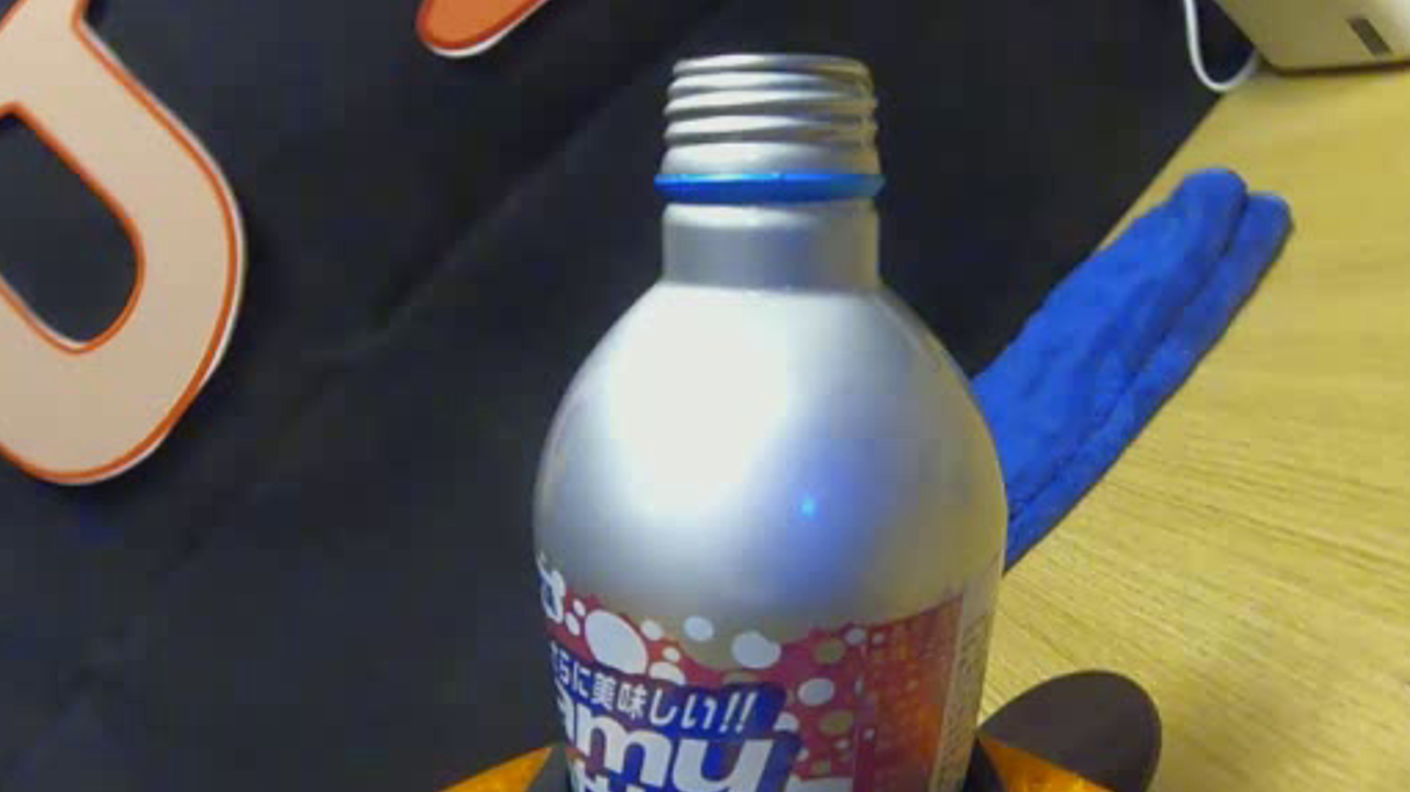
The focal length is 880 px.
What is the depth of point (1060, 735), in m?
0.216
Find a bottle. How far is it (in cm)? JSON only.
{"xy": [773, 464], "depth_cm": 8.8}
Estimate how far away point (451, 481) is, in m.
0.476
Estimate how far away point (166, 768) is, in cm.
44.5
